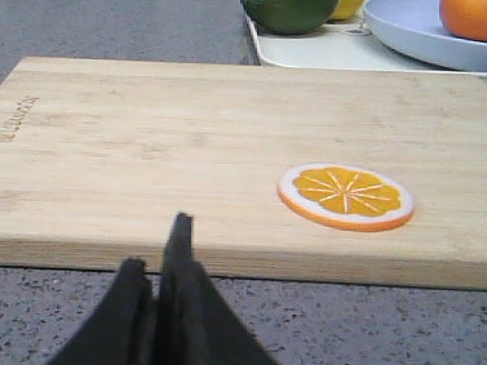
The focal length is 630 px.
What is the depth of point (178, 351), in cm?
9.3
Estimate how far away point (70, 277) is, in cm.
25.3
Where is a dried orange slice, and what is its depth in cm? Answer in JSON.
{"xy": [337, 196], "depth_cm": 27.8}
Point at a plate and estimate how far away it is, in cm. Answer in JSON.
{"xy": [408, 32], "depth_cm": 50.4}
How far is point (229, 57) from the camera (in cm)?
54.4
